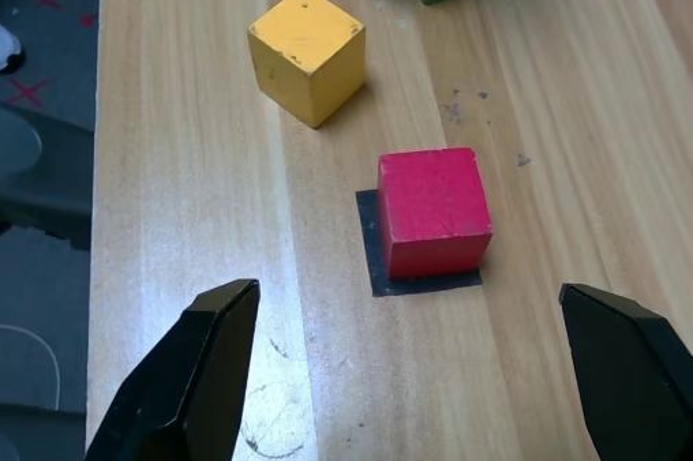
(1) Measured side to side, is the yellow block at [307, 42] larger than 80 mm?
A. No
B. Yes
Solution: A. No
